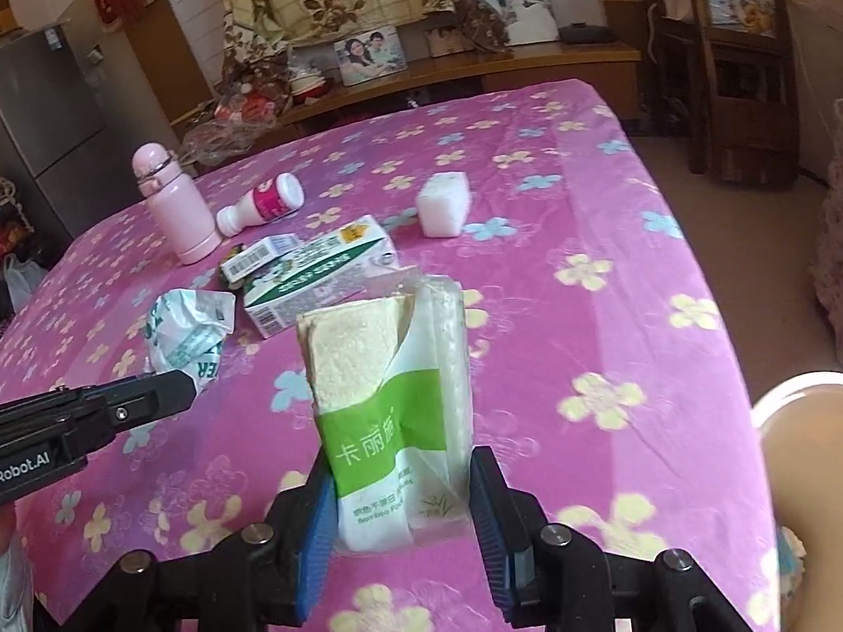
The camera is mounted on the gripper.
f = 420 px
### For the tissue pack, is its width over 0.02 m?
Yes

